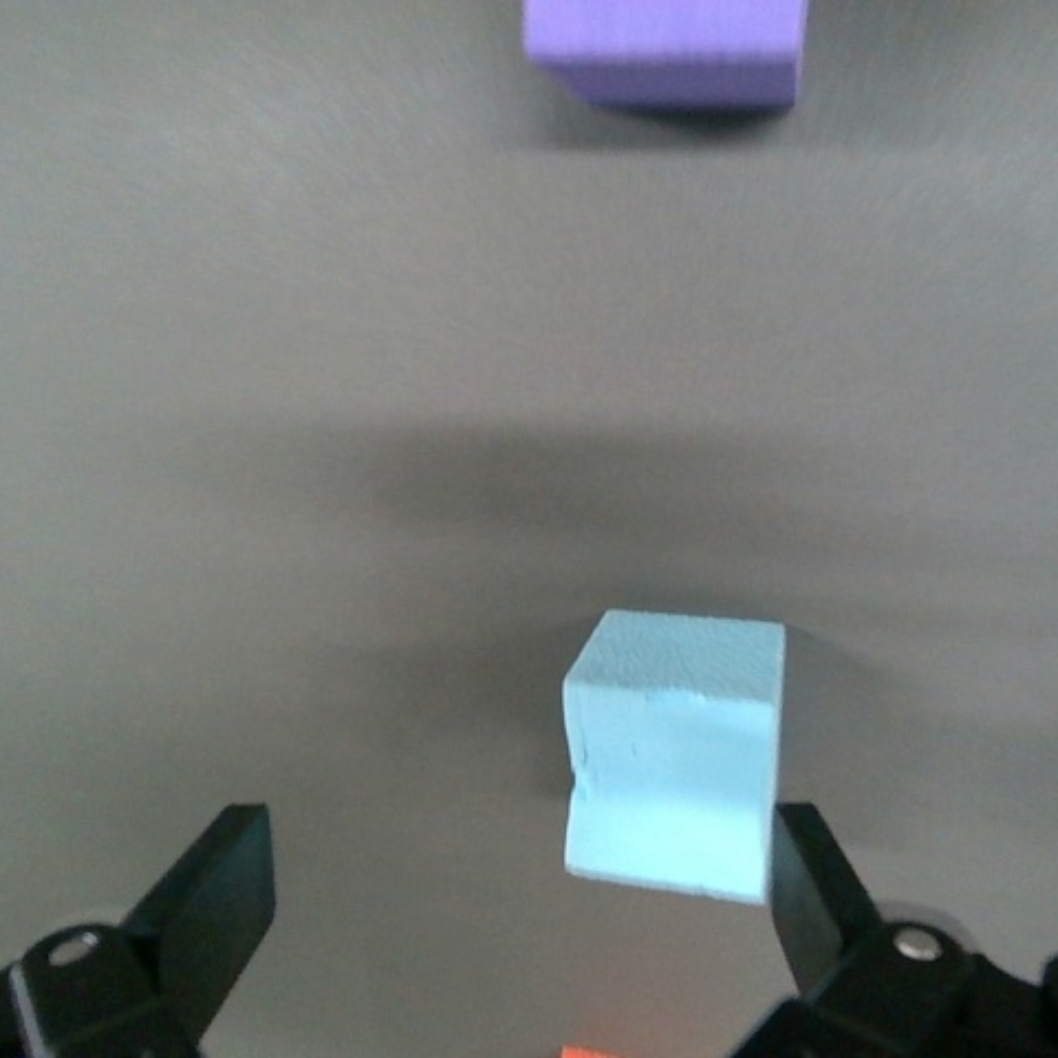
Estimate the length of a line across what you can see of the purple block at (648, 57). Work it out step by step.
True size ≈ 6.2 cm
Edges: (527, 57), (803, 57)
Apparent size = 803 - 527 = 276 px
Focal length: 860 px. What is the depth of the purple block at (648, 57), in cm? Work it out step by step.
Distance = focal length × true size / apparent size = 860 × 6.2 / 276 = 19.3 cm
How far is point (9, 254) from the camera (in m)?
0.32
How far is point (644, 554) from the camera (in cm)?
28.4
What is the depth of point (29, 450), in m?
0.34
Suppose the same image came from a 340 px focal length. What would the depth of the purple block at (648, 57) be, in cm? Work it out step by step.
Distance = focal length × true size / apparent size = 340 × 6.2 / 276 = 7.6 cm
